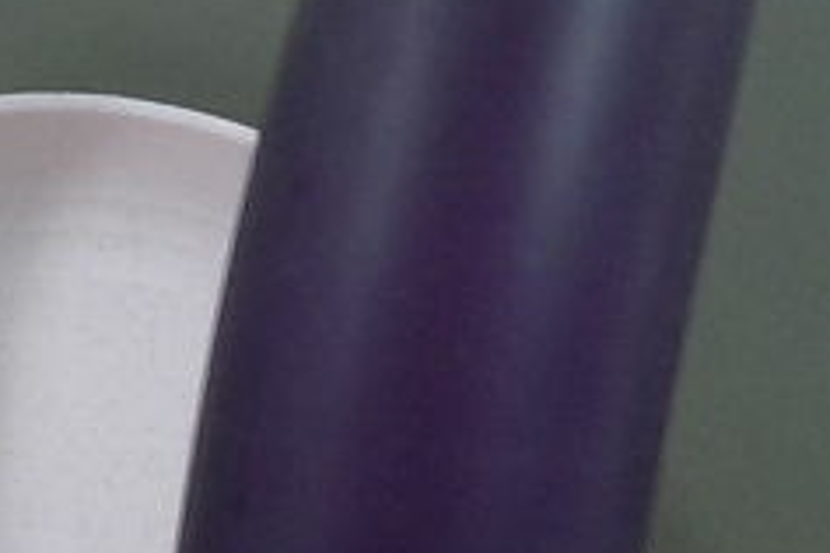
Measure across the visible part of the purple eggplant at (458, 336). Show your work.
Physical span ≈ 2.6 cm
Edges: (226, 294), (670, 375)
Span in pixels = √((670 − 226)² + (375 − 294)²) = 451 px
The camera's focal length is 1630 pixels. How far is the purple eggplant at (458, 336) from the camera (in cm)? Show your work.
Depth = focal length × physical span / span in pixels = 1630 × 2.6 / 451 = 9.4 cm
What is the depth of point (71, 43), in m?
0.311
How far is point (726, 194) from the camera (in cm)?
29.7
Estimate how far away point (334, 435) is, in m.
0.090
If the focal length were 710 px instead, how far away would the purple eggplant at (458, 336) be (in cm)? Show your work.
Depth = focal length × physical span / span in pixels = 710 × 2.6 / 451 = 4.1 cm
